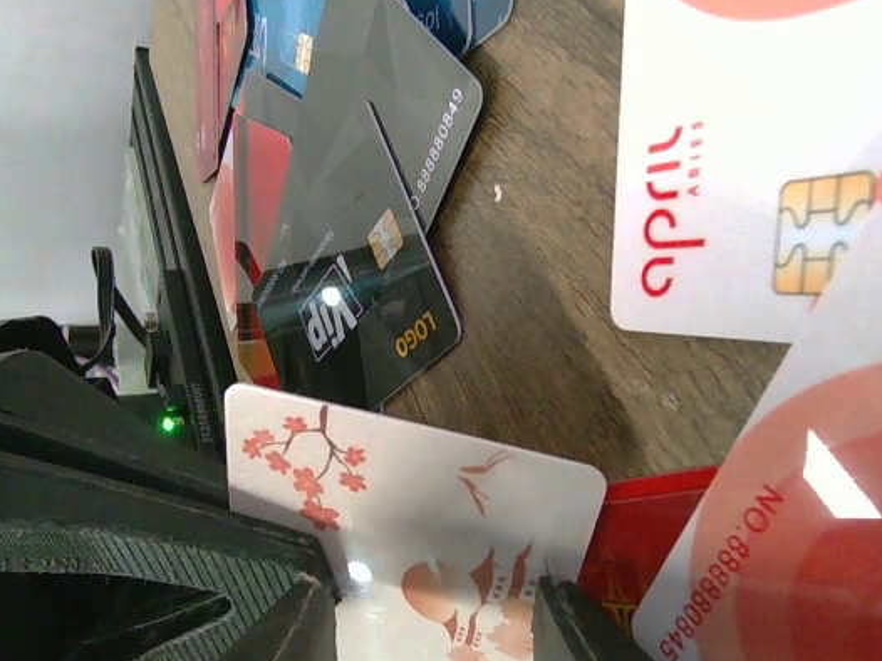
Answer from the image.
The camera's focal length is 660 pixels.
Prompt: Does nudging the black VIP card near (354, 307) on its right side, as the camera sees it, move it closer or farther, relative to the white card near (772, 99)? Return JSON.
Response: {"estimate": "farther"}

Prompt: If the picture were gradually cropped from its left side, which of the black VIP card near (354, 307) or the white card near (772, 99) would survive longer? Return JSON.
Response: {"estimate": "the white card"}

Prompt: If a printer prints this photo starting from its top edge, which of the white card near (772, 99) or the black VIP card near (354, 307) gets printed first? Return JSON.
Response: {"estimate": "the white card"}

